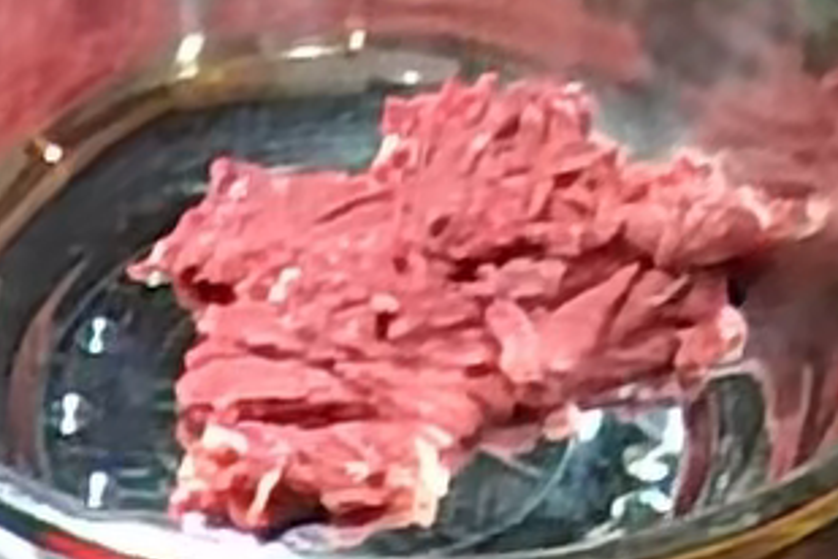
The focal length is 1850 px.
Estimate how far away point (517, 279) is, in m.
0.667
